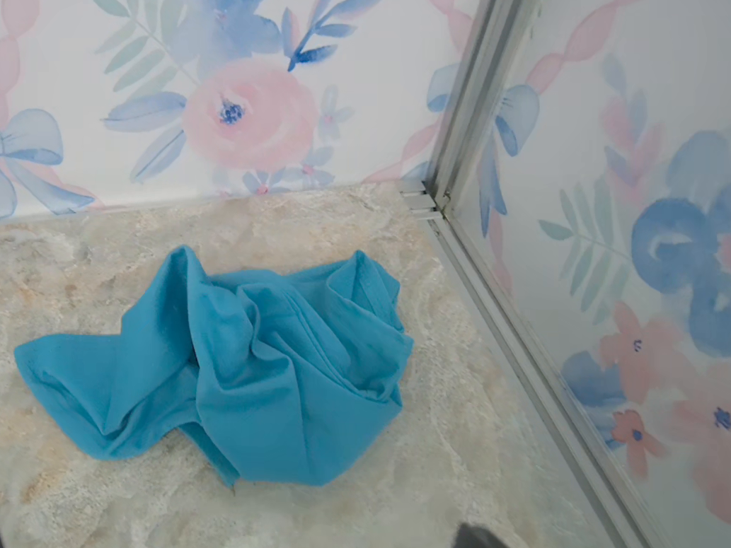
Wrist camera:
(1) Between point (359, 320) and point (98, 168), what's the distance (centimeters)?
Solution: About 33.6 centimeters.
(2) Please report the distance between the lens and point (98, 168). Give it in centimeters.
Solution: About 46.8 centimeters.
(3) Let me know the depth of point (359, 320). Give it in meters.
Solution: About 0.357 meters.
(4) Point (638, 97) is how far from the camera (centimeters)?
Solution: About 41.2 centimeters.
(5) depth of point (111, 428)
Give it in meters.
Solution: About 0.311 meters.
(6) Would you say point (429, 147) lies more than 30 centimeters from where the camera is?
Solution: Yes.
